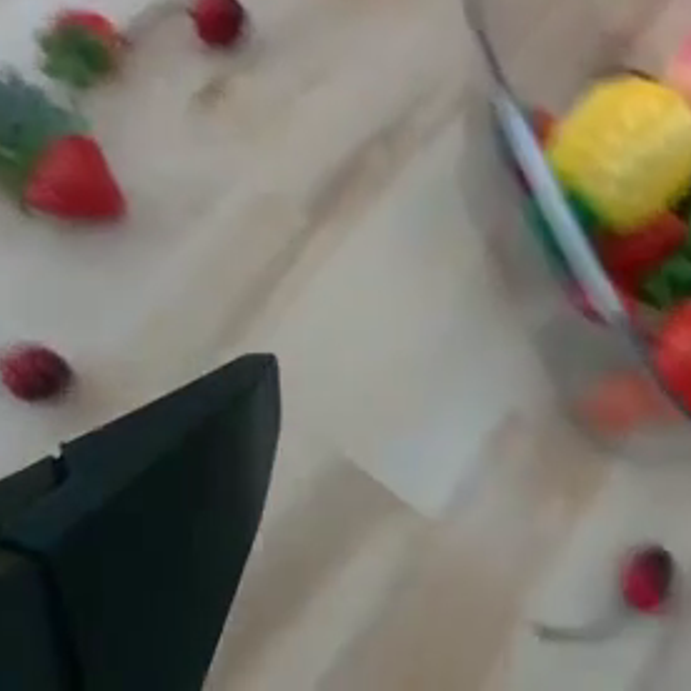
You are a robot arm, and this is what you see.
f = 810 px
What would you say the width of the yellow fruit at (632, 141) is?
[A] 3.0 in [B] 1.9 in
[B] 1.9 in
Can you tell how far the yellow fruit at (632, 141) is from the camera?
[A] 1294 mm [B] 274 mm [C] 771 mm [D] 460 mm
[B] 274 mm
